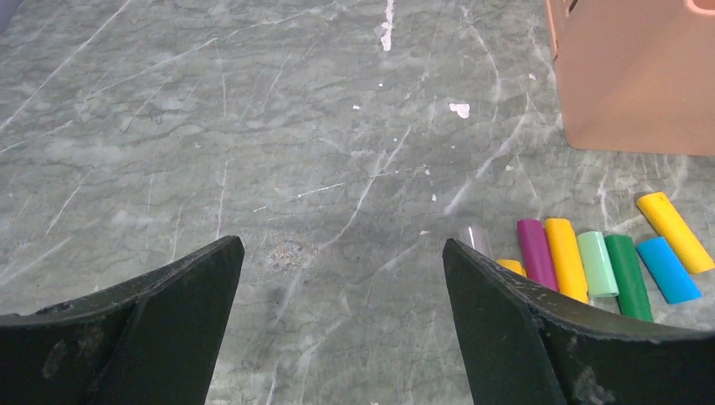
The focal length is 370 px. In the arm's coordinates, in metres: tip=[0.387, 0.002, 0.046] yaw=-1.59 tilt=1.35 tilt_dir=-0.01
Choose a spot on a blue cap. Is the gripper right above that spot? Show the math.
Blue cap: pixel (679, 288)
Going straight down, the gripper lands at: (348, 272)
Offset right in the image ≈ 0.152 m
Offset up in the image ≈ -0.011 m
Image right, in the arm's axes = (cos(yaw), sin(yaw)) = (cos(-1.59), sin(-1.59)) = (-0.019, -1.000)
Image up, in the arm's axes = (-sin(yaw), cos(yaw)) = (1.000, -0.019)
Move = offset right · image right + offset up · image up = 0.152 · (-0.019, -1.000) + (-0.011) · (1.000, -0.019) = (-0.014, -0.152) m
Goal = tip + move = (0.387, 0.002) + (-0.014, -0.152) = (0.373, -0.150) m
Length of the move = √((-0.014)² + (-0.152)²) = 0.153 m
Lined up (within 0.02 m)? 0.153 ≥ 0.02, so no
